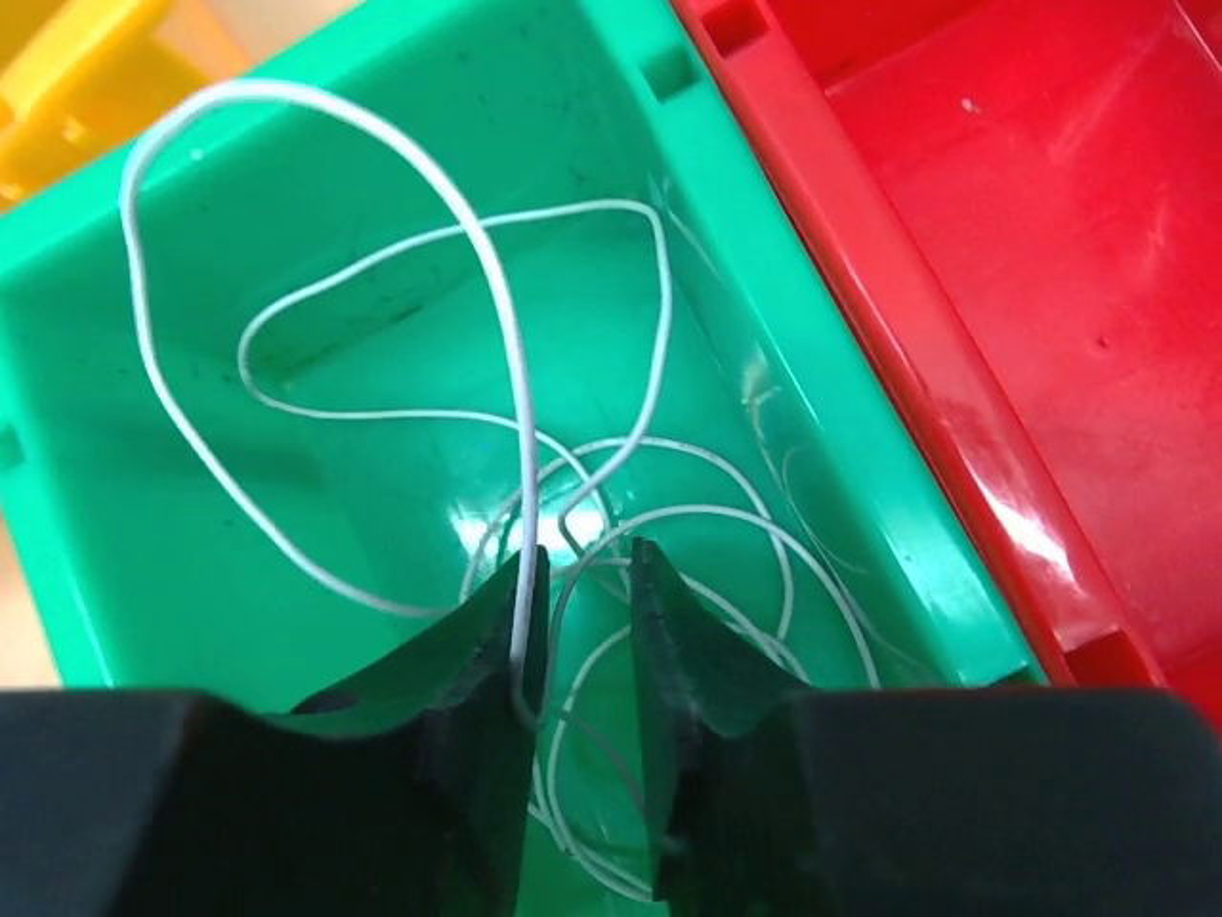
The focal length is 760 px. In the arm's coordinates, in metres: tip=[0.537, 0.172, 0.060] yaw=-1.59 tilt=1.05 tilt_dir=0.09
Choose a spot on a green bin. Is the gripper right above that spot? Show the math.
Green bin: at (115, 574)
Spot straight below the gripper: (607, 564)
Gap right in the picture ≈ -0.060 m
Gap up in the picture ≈ -0.003 m
Picture right, in the arm's axes = (cos(yaw), sin(yaw)) = (cos(-1.59), sin(-1.59)) = (-0.019, -1.000)
Picture up, in the arm's axes = (-sin(yaw), cos(yaw)) = (1.000, -0.019)
Move = gap right × picture right + gap up × picture up = -0.060 × (-0.019, -1.000) + (-0.003) × (1.000, -0.019) = (-0.002, 0.060) m
New position = tip + move = (0.537, 0.172) + (-0.002, 0.060) = (0.535, 0.232) m
Length of the move = √((-0.002)² + 0.060²) = 0.060 m
Lined up (within 0.02 m)? 0.060 ≥ 0.02, so no
